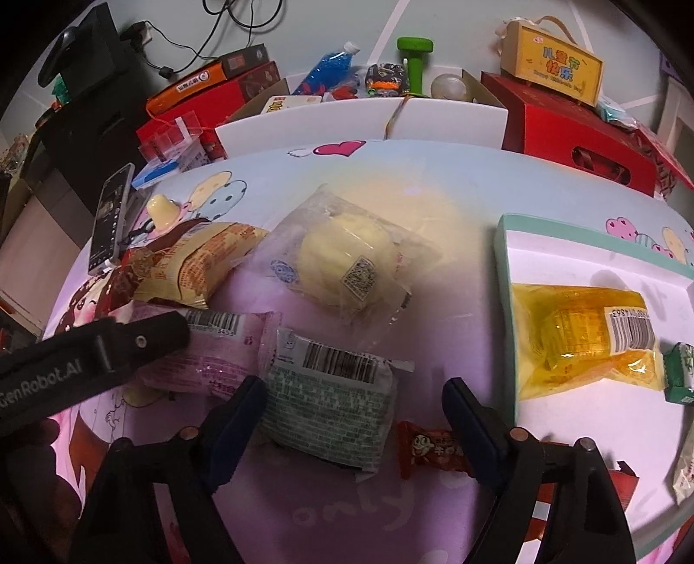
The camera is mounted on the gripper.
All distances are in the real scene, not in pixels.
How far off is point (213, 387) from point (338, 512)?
0.089 m
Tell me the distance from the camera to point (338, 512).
0.103 m
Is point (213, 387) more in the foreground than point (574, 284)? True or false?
true
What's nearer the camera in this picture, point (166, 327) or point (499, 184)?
point (166, 327)
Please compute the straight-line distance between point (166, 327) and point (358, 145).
0.258 m
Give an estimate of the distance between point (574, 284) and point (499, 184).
0.118 m
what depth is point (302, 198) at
0.218 m
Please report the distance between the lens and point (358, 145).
0.255 m
